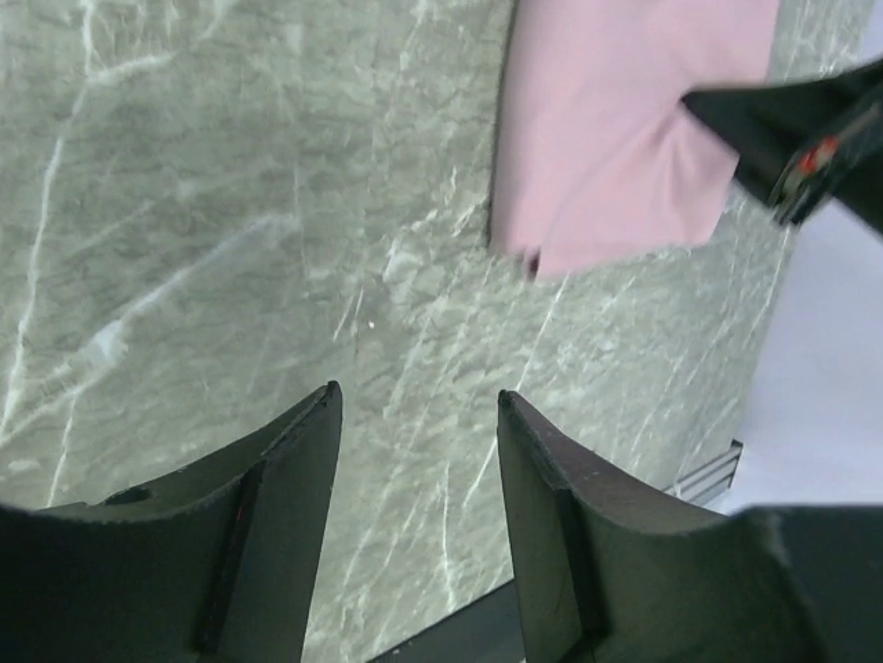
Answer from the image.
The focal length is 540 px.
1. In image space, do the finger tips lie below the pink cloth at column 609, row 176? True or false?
True.
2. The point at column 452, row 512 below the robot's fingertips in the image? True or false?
True.
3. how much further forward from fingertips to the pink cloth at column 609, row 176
Approx. 7.9 inches.
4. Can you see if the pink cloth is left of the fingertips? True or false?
False.
